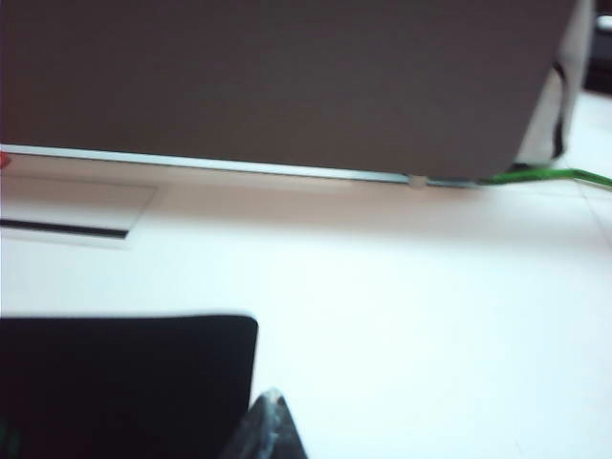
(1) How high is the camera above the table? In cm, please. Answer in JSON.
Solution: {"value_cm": 33.0}
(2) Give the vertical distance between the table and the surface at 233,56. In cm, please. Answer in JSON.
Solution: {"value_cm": 15.8}
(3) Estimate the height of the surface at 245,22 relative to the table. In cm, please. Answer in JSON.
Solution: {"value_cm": 19.2}
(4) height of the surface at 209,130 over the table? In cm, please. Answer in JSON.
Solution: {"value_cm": 6.7}
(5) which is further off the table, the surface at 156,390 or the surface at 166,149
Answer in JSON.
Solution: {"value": "surface at 166,149"}
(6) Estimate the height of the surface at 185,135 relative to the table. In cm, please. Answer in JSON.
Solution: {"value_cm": 5.7}
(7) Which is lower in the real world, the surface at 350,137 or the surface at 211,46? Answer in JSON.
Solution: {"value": "surface at 350,137"}
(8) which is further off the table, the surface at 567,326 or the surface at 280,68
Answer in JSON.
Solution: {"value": "surface at 280,68"}
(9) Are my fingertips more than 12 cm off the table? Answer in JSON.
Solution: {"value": true}
